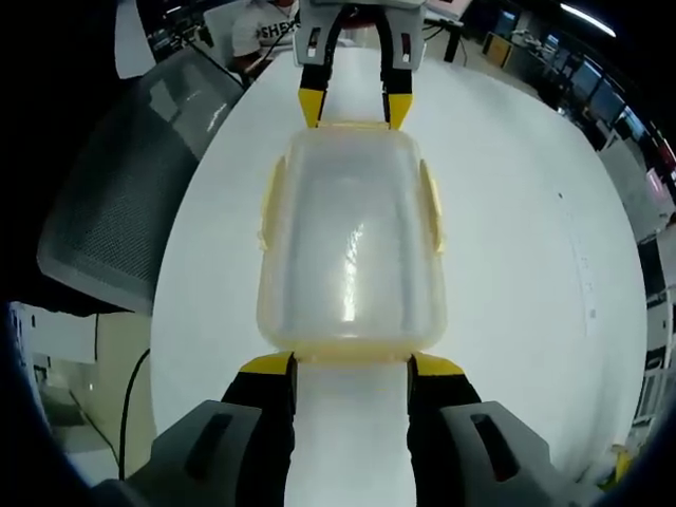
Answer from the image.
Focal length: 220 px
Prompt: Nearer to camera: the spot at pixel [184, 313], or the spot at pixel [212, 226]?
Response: The spot at pixel [184, 313].

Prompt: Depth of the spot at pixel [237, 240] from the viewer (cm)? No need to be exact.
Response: It's about 21 centimeters away.

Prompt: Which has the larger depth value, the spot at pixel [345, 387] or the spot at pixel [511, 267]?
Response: It's the spot at pixel [511, 267].

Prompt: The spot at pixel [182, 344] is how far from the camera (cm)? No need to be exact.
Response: It's about 17 centimeters away.

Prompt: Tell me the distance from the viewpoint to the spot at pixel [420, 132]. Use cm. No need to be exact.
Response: It's 27 centimeters away.

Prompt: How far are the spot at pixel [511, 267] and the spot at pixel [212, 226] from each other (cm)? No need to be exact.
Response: 34 centimeters

